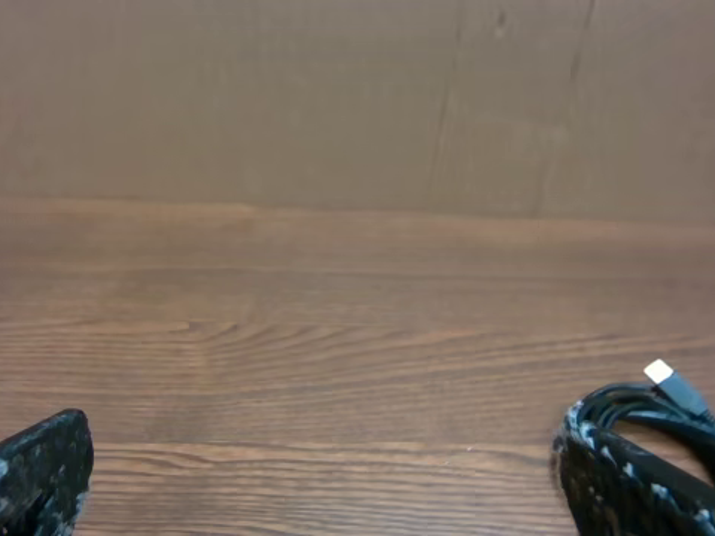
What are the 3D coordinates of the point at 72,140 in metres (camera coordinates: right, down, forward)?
(-0.344, -0.154, 0.563)

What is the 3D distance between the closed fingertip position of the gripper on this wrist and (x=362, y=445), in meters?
0.221

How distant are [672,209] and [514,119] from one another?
269mm

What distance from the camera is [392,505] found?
0.881ft

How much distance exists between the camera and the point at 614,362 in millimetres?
398

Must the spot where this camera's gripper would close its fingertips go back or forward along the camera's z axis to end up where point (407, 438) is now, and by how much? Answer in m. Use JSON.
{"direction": "forward", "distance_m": 0.215}

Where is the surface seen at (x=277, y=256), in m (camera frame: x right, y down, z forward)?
(-0.084, -0.012, 0.503)

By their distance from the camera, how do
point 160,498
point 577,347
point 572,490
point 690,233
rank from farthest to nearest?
point 690,233 > point 577,347 > point 160,498 > point 572,490

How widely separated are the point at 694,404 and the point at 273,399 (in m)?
0.279

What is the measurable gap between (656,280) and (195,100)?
1.794ft

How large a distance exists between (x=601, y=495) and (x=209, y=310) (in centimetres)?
36.8

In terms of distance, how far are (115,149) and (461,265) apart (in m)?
0.431

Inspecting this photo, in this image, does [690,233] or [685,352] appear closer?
[685,352]

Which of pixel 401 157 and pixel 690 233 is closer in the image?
pixel 401 157

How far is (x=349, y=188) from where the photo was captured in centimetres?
62.1

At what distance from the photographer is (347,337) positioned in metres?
0.395

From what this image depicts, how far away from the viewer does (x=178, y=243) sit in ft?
1.664

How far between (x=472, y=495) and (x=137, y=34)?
1.789ft

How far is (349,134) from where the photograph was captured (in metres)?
0.588

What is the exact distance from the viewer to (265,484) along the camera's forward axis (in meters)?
0.271

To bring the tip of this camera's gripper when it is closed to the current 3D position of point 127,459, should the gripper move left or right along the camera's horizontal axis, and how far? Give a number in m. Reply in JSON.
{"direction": "left", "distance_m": 0.129}

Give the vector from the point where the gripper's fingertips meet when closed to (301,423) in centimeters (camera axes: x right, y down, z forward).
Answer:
(-3.1, 6.7, 21.7)

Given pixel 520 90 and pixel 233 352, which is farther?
pixel 520 90

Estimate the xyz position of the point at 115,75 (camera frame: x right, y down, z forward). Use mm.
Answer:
(-274, -218, 532)

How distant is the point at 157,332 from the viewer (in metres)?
0.378

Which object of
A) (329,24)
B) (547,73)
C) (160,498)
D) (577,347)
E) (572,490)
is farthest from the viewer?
(547,73)

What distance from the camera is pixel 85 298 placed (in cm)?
40.7
